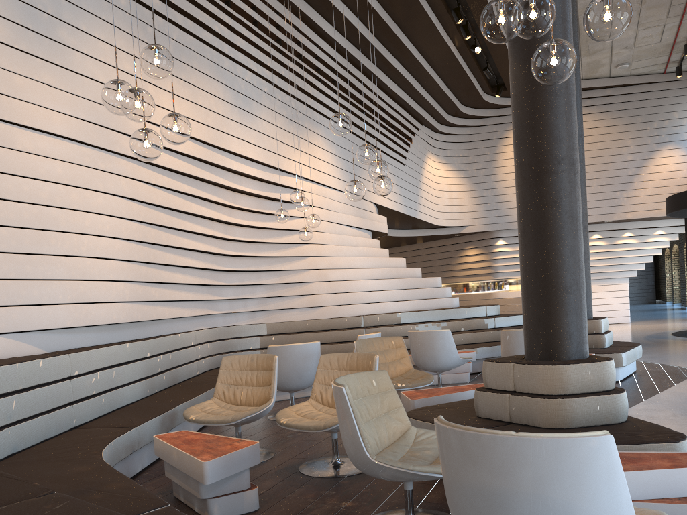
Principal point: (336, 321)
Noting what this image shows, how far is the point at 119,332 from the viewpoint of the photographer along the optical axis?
5.30 metres

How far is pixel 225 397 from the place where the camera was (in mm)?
4745

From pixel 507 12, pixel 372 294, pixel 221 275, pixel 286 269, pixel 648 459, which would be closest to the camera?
pixel 507 12

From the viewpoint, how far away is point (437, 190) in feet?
49.1

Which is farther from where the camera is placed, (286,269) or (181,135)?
(286,269)

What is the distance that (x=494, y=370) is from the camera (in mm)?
3647

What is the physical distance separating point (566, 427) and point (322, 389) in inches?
69.1

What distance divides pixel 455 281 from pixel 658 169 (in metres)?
5.80

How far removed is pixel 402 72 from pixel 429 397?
874 cm

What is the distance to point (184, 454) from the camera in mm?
3279

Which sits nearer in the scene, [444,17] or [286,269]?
[286,269]

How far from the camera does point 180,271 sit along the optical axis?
624cm

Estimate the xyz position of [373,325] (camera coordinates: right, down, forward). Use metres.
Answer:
(0.54, 0.06, 8.73)

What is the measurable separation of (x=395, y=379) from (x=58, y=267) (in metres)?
3.09

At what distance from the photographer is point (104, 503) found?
2462 mm

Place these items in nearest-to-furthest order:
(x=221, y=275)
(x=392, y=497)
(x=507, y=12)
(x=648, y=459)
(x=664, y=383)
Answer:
(x=507, y=12) → (x=648, y=459) → (x=392, y=497) → (x=664, y=383) → (x=221, y=275)

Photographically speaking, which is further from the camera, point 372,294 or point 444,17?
point 444,17

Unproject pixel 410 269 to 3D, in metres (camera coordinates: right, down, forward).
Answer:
(1.22, -0.85, 9.75)

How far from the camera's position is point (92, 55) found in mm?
4770

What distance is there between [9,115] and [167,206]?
180 centimetres

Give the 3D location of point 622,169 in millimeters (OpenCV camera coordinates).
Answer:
(7122, -3787, 14715)

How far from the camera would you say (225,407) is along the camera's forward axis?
4668 millimetres

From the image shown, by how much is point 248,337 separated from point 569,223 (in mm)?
5352
